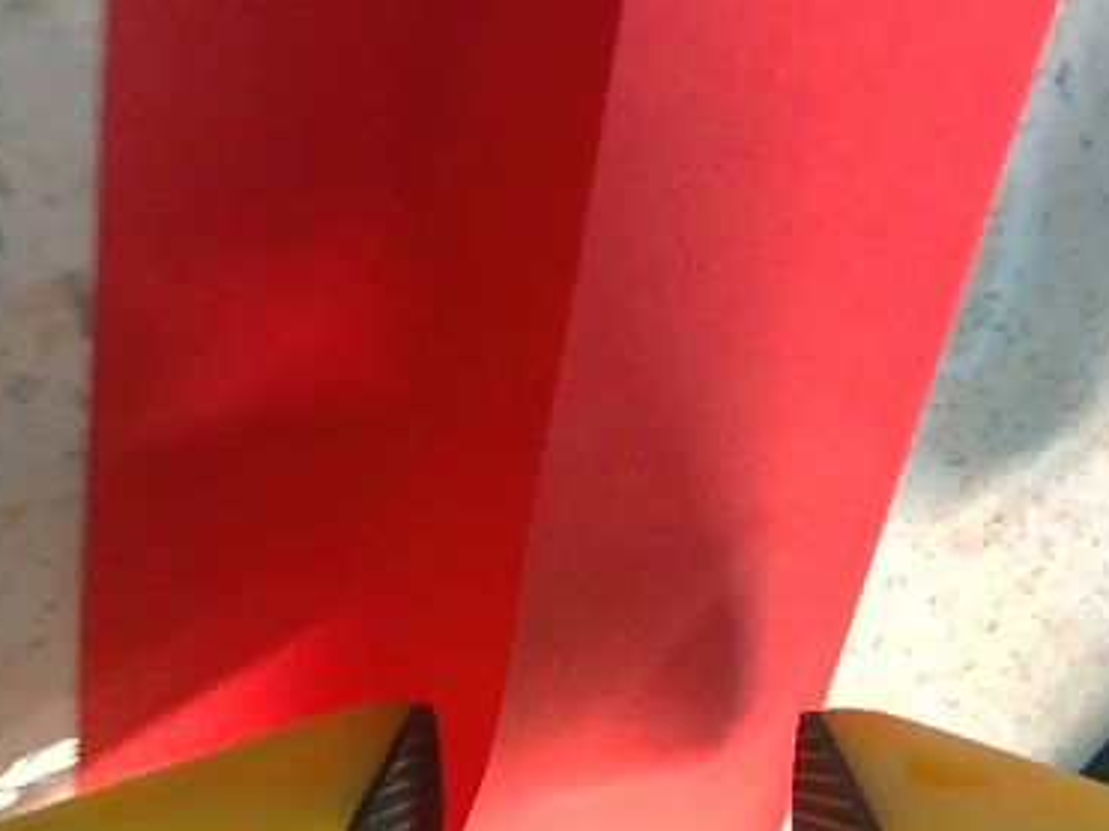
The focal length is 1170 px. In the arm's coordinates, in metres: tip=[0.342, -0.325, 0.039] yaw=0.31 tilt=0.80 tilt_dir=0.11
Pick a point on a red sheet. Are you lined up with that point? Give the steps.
Red sheet: pixel (470, 348)
Spot straight below the gripper: (446, 608)
Offset right in the picture ≈ 0.007 m
Offset up in the picture ≈ 0.025 m
Picture right, in the arm's axes = (cos(yaw), sin(yaw)) = (cos(0.31), sin(0.31)) = (0.952, 0.305)
Picture up, in the arm's axes = (-sin(yaw), cos(yaw)) = (-0.305, 0.952)
Move = offset right * picture right + offset up * picture up = 0.007 * (0.952, 0.305) + 0.025 * (-0.305, 0.952) = (-0.001, 0.026) m
Target = tip + move = (0.342, -0.325) + (-0.001, 0.026) = (0.341, -0.299) m
Distance to move = sqrt((-0.001)^2 + 0.026^2) = 0.026 m
Lined up (within 0.02 m)? 0.026 >= 0.02, so no
